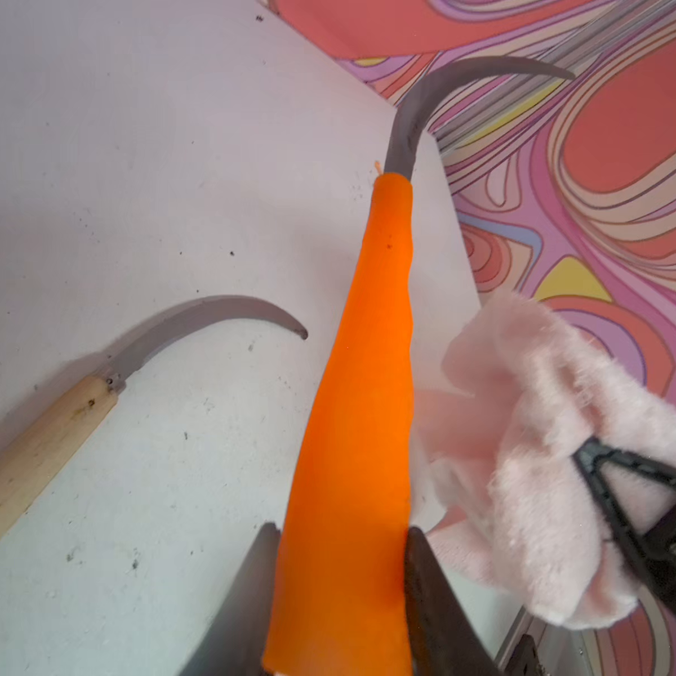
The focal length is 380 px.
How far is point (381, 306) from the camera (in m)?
0.109
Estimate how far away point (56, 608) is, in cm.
17.1
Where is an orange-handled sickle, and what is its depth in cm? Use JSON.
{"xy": [339, 632], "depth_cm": 7.1}
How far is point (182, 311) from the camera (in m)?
0.251
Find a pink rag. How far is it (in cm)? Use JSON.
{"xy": [524, 536], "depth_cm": 21.3}
